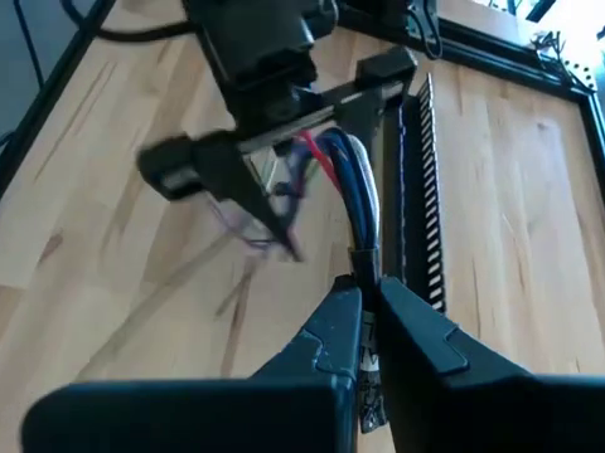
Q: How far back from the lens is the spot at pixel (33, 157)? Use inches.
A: 16.5 in
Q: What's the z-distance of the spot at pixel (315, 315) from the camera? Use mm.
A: 79 mm
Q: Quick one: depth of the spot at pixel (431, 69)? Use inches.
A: 24.2 in
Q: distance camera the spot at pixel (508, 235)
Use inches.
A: 19.9 in
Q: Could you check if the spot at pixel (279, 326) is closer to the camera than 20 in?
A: yep
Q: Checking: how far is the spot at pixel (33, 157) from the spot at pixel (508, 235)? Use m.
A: 0.542 m
